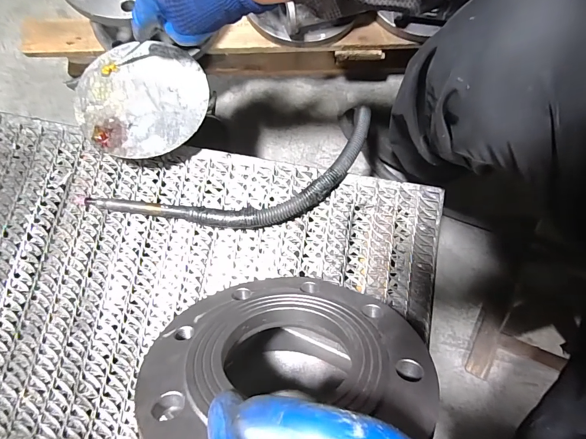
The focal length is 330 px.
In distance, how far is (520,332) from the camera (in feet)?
1.99

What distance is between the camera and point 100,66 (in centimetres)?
43.1

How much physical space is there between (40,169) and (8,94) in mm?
394

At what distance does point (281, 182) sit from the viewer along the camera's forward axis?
44.3 centimetres

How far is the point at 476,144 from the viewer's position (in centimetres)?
27.6

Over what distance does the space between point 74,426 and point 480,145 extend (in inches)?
20.29

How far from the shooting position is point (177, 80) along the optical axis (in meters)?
0.43

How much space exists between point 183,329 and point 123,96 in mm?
314

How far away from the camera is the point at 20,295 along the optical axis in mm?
406

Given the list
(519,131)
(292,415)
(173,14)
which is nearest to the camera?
(292,415)

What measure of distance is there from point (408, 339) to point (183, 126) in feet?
1.15

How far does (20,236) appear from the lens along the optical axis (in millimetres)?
421

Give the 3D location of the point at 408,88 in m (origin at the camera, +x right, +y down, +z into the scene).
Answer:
(0.112, -0.127, 0.316)

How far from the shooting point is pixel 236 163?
44.7cm

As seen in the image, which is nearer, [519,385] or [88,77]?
[88,77]

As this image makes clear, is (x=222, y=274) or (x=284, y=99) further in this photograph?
(x=284, y=99)

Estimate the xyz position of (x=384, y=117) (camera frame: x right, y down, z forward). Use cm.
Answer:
(18.2, -20.2, 65.0)

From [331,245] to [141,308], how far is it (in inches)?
9.98

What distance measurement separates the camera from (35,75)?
26.94 inches

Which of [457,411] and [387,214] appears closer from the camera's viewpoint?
[387,214]

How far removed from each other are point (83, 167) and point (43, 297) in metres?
0.17

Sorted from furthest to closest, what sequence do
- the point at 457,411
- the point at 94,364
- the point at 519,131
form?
the point at 457,411
the point at 94,364
the point at 519,131

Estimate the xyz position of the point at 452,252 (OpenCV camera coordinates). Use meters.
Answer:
(0.308, 0.064, 0.631)
